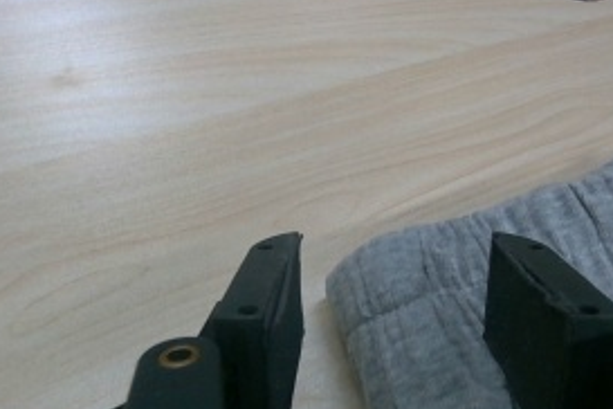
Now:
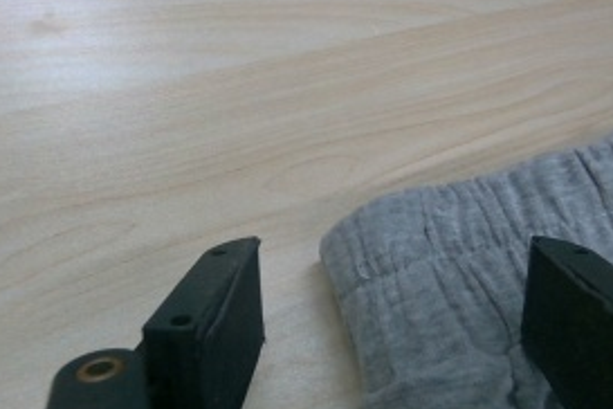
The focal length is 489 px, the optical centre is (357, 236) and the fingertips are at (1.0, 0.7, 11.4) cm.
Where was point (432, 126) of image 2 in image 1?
[434, 160]
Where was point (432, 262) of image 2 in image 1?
[431, 299]
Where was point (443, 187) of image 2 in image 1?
[441, 224]
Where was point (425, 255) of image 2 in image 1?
[424, 292]
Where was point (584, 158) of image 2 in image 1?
[578, 192]
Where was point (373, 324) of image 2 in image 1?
[376, 361]
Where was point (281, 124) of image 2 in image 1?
[288, 164]
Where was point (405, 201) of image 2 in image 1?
[404, 239]
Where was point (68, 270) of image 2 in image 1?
[87, 314]
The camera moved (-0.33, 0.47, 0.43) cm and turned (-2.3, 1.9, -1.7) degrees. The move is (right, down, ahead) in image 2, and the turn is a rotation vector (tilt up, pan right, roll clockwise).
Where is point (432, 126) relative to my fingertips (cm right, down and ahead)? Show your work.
Same point in image 1: (434, 160)
Lens distortion: small
Without the rotation = (434, 160) rotated by (2.3, -1.9, 1.7) degrees = (420, 142)
Disparity in y = 142 - 126 = 16 px
Pixels from centre = 142 - 236 = -94 px
Depth = (focal length · move down - pixels from centre · move ahead) / disparity = (489 · 0.47 - (-94) · 0.43) / 16 = (229.83 - (-40.42)) / 16 = 270.25 / 16 = 16.9 cm
Right of the camera = (x - centre x) · depth / focal length = (432 - 357) · 16.9 / 489 = 2.6 cm
Down from the camera = (y - centre y) · depth / focal length = (126 - 236) · 16.9 / 489 = -3.8 cm
From the fingertips = (right, down, depth) - fingertips = (2.6, -3.8, 16.9) - (1.0, 0.7, 11.4) = (1.6, -4.5, 5.5) cm
Between the fingers? no
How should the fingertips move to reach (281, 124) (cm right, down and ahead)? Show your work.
Same point in image 1: (288, 164)
Lens distortion: small
Without the rotation = (288, 164) rotated by (2.3, -1.9, 1.7) degrees = (273, 141)
Disparity in y = 141 - 124 = 17 px
Pixels from centre = 141 - 236 = -95 px
Depth = (focal length · move down - pixels from centre · move ahead) / disparity = (489 · 0.47 - (-95) · 0.43) / 17 = (229.83 - (-40.85)) / 17 = 270.68 / 17 = 15.9 cm
Right of the camera = (x - centre x) · depth / focal length = (281 - 357) · 15.9 / 489 = -2.5 cm
Down from the camera = (y - centre y) · depth / focal length = (124 - 236) · 15.9 / 489 = -3.6 cm
From the fingertips = (right, down, depth) - fingertips = (-2.5, -3.6, 15.9) - (1.0, 0.7, 11.4) = (-3.5, -4.3, 4.5) cm
Between the fingers? no
